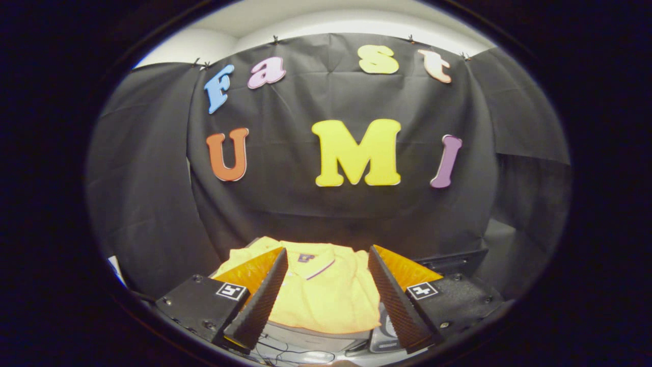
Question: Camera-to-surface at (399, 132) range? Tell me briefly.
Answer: Depth: 59.8 cm.

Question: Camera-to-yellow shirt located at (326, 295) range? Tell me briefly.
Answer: Depth: 24.1 cm.

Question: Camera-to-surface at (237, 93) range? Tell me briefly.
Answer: Depth: 62.6 cm.

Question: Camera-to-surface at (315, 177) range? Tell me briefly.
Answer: Depth: 69.5 cm.

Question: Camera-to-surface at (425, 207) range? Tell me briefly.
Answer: Depth: 68.1 cm.

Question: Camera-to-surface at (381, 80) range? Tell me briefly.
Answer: Depth: 54.9 cm.

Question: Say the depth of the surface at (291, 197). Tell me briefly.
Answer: 73.5 cm or so.

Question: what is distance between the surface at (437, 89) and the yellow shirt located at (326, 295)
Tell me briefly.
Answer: Best guess: 95.6 cm.

